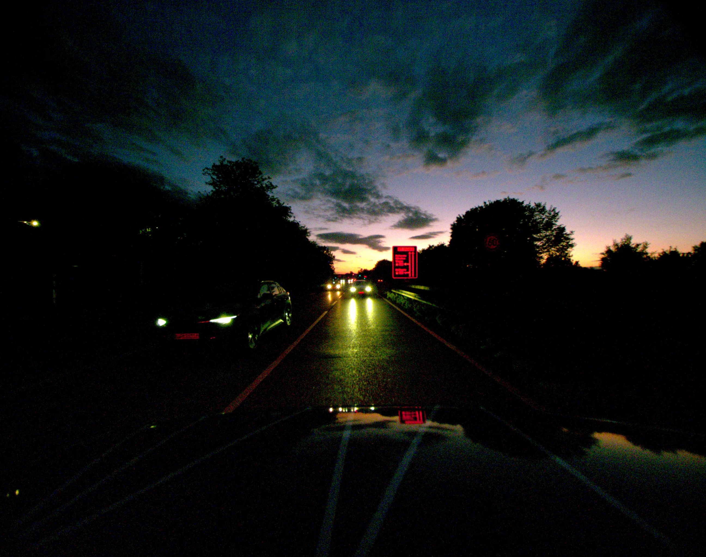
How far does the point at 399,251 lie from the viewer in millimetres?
25031

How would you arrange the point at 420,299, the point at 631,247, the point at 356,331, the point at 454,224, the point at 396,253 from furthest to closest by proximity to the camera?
1. the point at 454,224
2. the point at 631,247
3. the point at 396,253
4. the point at 420,299
5. the point at 356,331

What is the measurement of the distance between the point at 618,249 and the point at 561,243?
864 cm

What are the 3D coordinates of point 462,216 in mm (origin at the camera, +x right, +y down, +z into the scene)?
(15926, -9535, 36705)

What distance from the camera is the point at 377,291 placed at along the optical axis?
3013cm

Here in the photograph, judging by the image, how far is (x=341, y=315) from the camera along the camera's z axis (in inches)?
460

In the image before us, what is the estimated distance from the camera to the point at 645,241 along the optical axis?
2715cm

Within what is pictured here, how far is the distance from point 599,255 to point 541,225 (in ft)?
34.7

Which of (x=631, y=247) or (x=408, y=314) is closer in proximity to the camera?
(x=408, y=314)

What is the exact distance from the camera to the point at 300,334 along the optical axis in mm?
7729

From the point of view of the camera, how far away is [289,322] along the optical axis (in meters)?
8.59

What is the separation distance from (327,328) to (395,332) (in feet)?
7.66

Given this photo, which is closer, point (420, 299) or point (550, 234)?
point (420, 299)

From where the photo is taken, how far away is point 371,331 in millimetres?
7980

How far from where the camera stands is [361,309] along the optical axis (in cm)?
1331

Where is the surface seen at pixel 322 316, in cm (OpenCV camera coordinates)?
(-146, 160, 1128)

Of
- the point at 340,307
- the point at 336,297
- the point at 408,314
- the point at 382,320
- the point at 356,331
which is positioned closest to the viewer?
the point at 356,331

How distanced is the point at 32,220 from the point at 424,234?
35.1 m

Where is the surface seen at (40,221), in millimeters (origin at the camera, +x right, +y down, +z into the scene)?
(-28004, -5324, 22103)

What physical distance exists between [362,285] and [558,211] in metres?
23.7

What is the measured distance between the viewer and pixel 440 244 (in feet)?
180

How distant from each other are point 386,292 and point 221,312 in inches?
732
